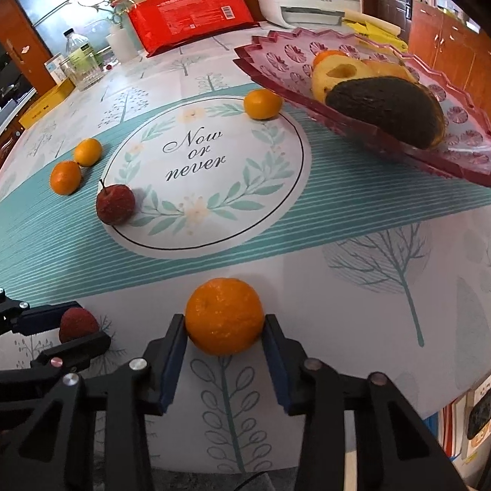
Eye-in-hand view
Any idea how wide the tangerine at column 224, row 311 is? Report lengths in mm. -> approximately 39 mm
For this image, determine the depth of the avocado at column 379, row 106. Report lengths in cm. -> approximately 8.6 cm
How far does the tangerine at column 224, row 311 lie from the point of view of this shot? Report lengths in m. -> approximately 0.104 m
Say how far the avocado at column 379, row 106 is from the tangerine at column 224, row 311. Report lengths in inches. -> approximately 5.6 in
